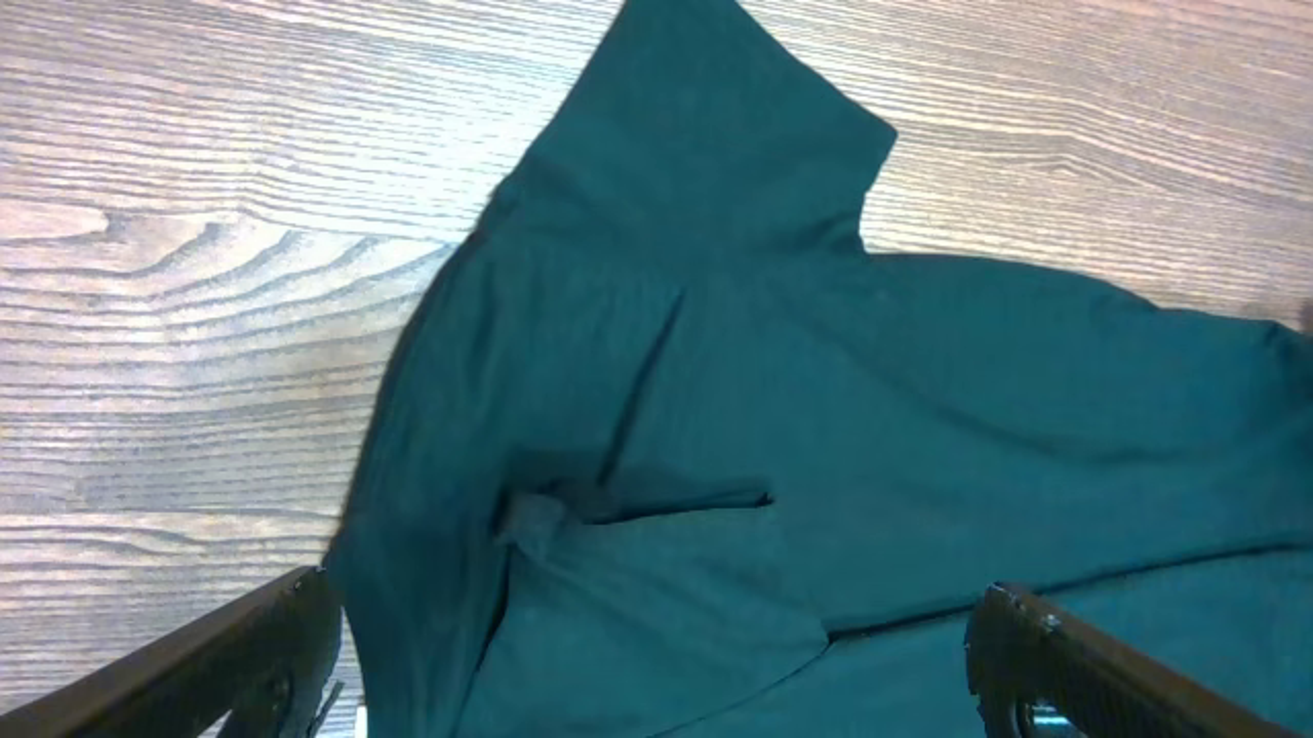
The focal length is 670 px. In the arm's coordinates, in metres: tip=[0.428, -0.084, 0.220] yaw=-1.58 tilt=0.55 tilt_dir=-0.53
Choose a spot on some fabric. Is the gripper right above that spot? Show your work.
Fabric: at (991, 423)
Going straight down, the gripper lands at: (518, 449)
Error right in the picture: about 0.270 m
Error up in the picture: about 0.008 m
Picture right, in the arm's axes = (cos(yaw), sin(yaw)) = (cos(-1.58), sin(-1.58)) = (-0.009, -1.000)
Picture up, in the arm's axes = (-sin(yaw), cos(yaw)) = (1.000, -0.009)
Move = error right * picture right + error up * picture up = 0.270 * (-0.009, -1.000) + 0.008 * (1.000, -0.009) = (0.006, -0.270) m
Target = tip + move = (0.428, -0.084) + (0.006, -0.270) = (0.434, -0.354) m
Length of the move = sqrt(0.006^2 + (-0.270)^2) = 0.270 m
Lined up (within 0.02 m)? 0.270 >= 0.02, so no
